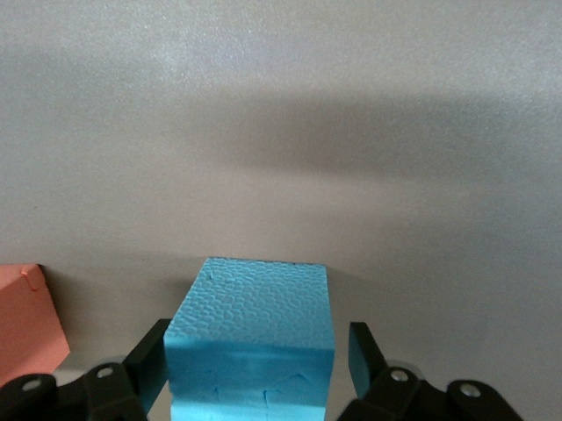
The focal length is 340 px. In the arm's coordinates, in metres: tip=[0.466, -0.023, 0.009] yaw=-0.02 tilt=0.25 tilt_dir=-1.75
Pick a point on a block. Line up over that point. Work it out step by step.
Block: pixel (248, 338)
Spot straight below the gripper: (262, 342)
Gap right in the image ≈ 0.000 m
Gap up in the image ≈ 0.033 m
Image right, in the arm's axes = (cos(yaw), sin(yaw)) = (cos(-0.02), sin(-0.02)) = (1.000, -0.020)
Image up, in the arm's axes = (-sin(yaw), cos(yaw)) = (0.020, 1.000)
Move = gap right × image right + gap up × image up = 0.000 × (1.000, -0.020) + 0.033 × (0.020, 1.000) = (0.001, 0.033) m
Goal = tip + move = (0.466, -0.023) + (0.001, 0.033) = (0.467, 0.010) m
Distance to move = √(0.001² + 0.033²) = 0.033 m
Lined up before moving (within 0.02 m)? 0.033 ≥ 0.02, so no
